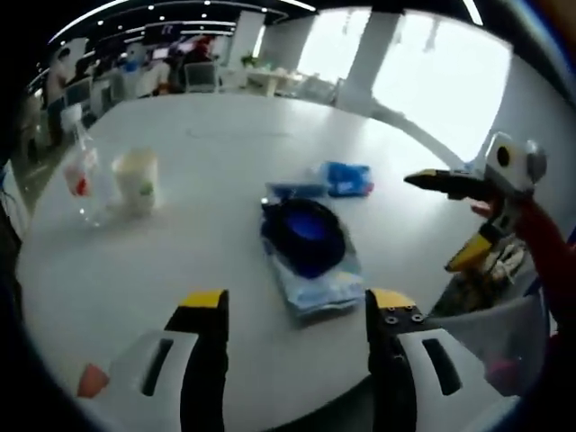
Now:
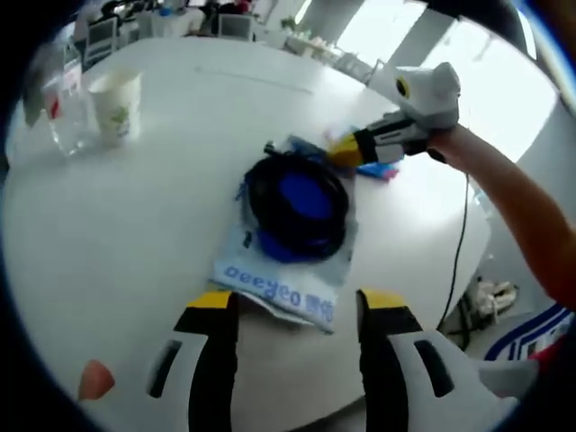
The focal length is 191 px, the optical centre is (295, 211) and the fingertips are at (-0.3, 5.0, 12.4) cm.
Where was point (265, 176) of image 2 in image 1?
[276, 218]
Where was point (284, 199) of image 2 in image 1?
[295, 232]
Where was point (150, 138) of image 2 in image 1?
[169, 203]
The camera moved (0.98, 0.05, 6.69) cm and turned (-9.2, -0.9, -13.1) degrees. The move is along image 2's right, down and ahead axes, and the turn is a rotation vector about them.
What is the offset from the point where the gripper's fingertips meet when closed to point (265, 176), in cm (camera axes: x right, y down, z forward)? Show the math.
Match in image 1: (276, 218)
Lens distortion: small
Corrected for the turn = (276, 218) rotated by (9.2, 0.9, 13.1) degrees = (281, 183)
Shift in x = 281 - 265 = 16 px
Pixels from centre = 281 - 295 = -14 px
Depth = (focal length · move right - pixels from centre · move ahead) / shift = (191 · 0.98 - (-14) · 6.69) / 16 = (187.18 - (-93.66)) / 16 = 280.84 / 16 = 17.6 cm
Right of the camera = (x - centre x) · depth / focal length = (265 - 295) · 17.6 / 191 = -2.8 cm
Down from the camera = (y - centre y) · depth / focal length = (176 - 211) · 17.6 / 191 = -3.2 cm
From the fingertips = (right, down, depth) - fingertips = (-2.8, -3.2, 17.6) - (-0.3, 5.0, 12.4) = (-2.5, -8.2, 5.2) cm
Would the fingertips close on that exact spot? no
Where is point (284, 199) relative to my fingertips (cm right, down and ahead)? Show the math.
Match in image 1: (295, 232)
Lens distortion: too large to triangulate
Depth ≈ 17.4 cm
Right of the camera = (x - centre x) · depth / focal length = (284 - 295) · 17.4 / 191 = -1.0 cm
Down from the camera = (y - centre y) · depth / focal length = (199 - 211) · 17.4 / 191 = -1.1 cm
From the fingertips = (right, down, depth) - fingertips = (-1.0, -1.1, 17.4) - (-0.3, 5.0, 12.4) = (-0.7, -6.1, 5.0) cm
Would the fingertips close on that exact spot? no
